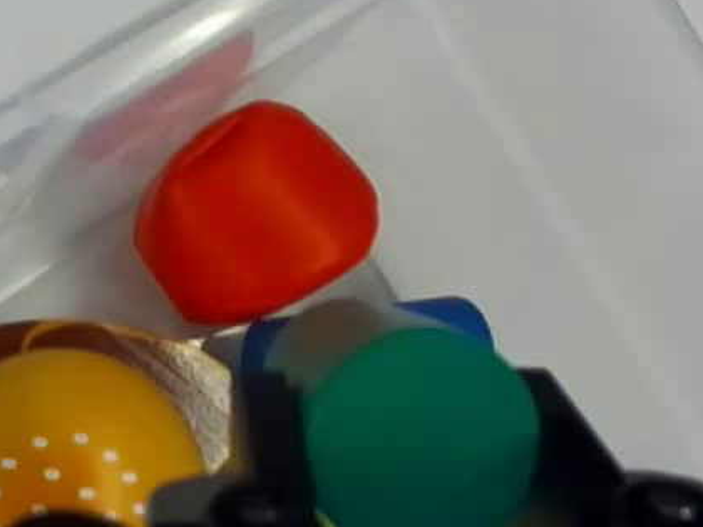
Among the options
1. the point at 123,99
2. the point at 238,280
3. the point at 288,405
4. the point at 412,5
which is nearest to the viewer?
the point at 288,405

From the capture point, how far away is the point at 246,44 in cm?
23.8

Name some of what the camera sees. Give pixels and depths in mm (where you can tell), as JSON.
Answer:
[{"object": "red block", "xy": [255, 214], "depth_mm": 291}, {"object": "clear box", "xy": [591, 178]}]

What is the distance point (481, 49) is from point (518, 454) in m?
0.179

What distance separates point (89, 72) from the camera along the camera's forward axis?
20.4cm

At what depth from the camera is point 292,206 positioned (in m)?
0.294

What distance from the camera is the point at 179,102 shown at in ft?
0.801

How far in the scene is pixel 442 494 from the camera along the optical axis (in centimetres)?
16.0

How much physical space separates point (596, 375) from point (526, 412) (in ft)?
0.701

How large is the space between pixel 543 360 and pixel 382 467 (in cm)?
22.0

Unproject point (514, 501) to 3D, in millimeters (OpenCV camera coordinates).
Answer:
(20, 30, 156)

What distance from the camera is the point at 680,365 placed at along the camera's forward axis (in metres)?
0.339

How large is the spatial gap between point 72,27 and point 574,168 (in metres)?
0.137

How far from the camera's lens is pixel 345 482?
159 mm

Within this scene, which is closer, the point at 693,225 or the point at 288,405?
the point at 288,405

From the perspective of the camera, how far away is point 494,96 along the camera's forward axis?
12.90 inches

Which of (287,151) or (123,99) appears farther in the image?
(287,151)

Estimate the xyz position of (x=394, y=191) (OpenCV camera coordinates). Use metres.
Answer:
(0.011, -0.020, 0.358)
